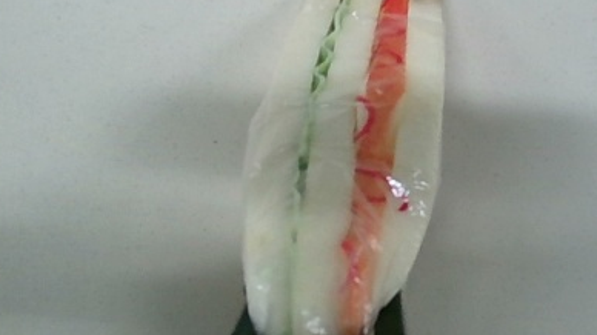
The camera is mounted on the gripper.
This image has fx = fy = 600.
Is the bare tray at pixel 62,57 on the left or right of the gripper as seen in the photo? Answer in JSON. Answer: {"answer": "left"}
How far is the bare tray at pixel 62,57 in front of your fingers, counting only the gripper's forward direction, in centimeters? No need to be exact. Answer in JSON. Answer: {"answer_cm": 6}
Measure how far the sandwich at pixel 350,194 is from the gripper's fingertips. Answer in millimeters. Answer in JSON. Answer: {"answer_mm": 49}
